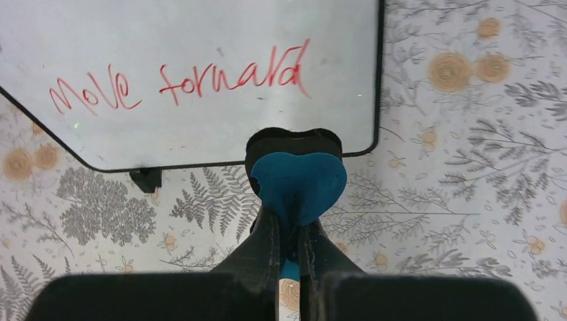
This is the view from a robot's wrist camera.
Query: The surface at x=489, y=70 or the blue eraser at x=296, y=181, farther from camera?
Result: I think the surface at x=489, y=70.
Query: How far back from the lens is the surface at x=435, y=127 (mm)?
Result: Roughly 325mm from the viewpoint.
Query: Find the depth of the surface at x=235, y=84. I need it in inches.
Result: It's roughly 9.9in from the lens.
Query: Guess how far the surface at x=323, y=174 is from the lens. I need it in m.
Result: It's about 0.117m away.
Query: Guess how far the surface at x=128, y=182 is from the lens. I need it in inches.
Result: I'd estimate 15.0in.
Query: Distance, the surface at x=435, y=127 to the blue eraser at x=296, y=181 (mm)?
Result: Estimated: 256mm.
